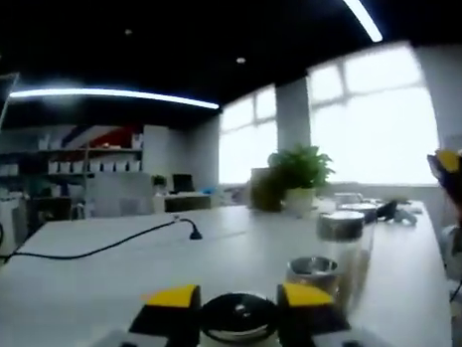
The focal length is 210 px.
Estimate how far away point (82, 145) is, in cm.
403.8
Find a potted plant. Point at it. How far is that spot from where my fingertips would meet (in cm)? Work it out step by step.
Where the fingertips would meet: at (236, 275), depth ≈ 12.4 cm
Potted plant: at (301, 169), depth ≈ 104.3 cm
Forward = object depth - fingertip depth = 104.3 - 12.4 = 91.9 cm
Right of the fingertips ≈ 31.9 cm
Down from the fingertips ≈ -18.5 cm
Total distance = sqrt(forward^2 + right^2 + down^2) = sqrt(91.9^2 + 31.9^2 + (-18.5)^2) = 99.0 cm
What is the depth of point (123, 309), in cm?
20.9
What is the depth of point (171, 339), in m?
0.063
